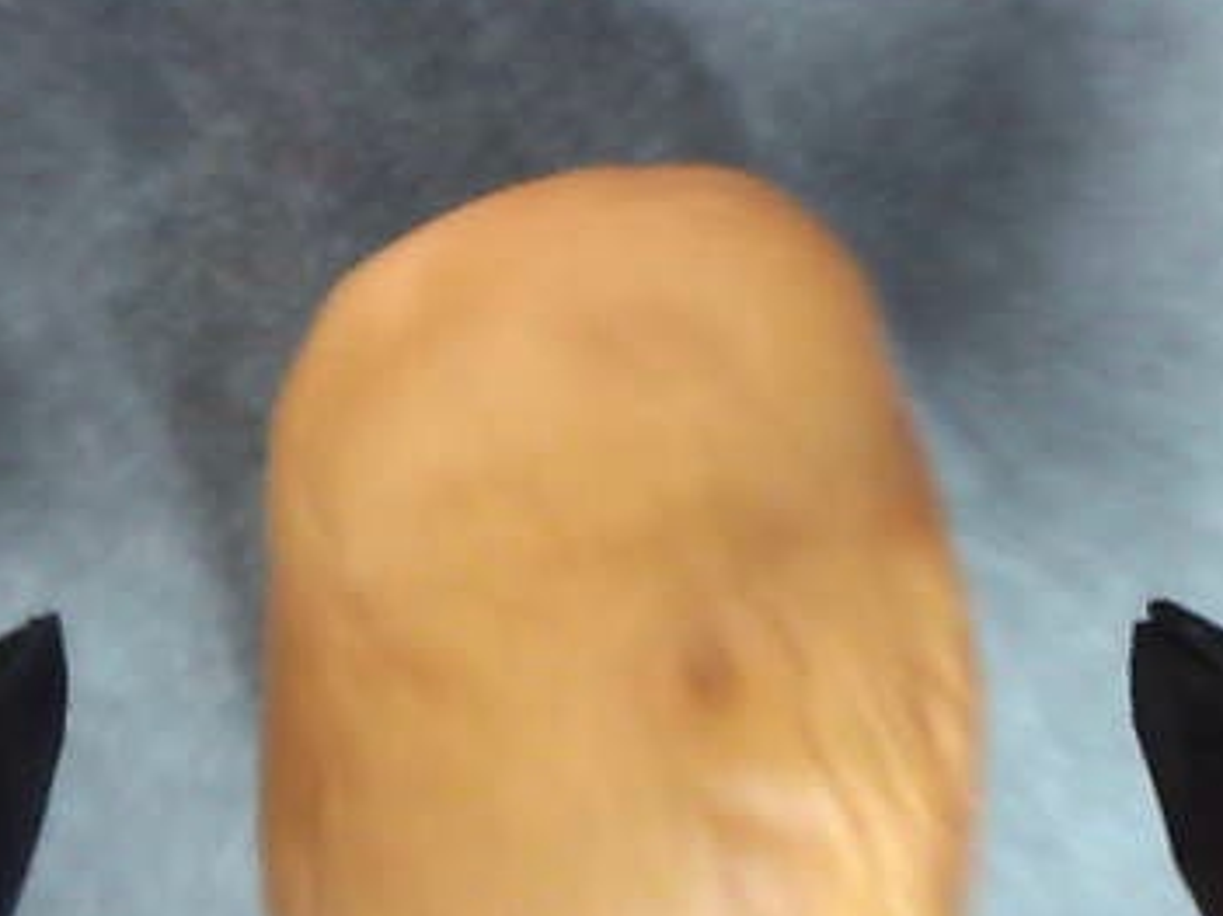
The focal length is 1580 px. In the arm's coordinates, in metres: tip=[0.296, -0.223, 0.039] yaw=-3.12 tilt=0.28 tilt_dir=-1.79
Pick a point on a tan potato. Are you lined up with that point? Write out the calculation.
Tan potato: pixel (621, 733)
Where the gripper would land: (604, 663)
Gap right in the picture ≈ 0.000 m
Gap up in the picture ≈ 0.003 m
Picture right, in the arm's axes = (cos(yaw), sin(yaw)) = (cos(-3.12), sin(-3.12)) = (-1.000, -0.022)
Picture up, in the arm's axes = (-sin(yaw), cos(yaw)) = (0.022, -1.000)
Move = gap right × picture right + gap up × picture up = 0.000 × (-1.000, -0.022) + 0.003 × (0.022, -1.000) = (0.000, -0.003) m
New position = tip + move = (0.296, -0.223) + (0.000, -0.003) = (0.296, -0.226) m
Distance to move = √(0.000² + (-0.003)²) = 0.003 m
Lined up (within 0.02 m)? 0.003 < 0.02, so yes
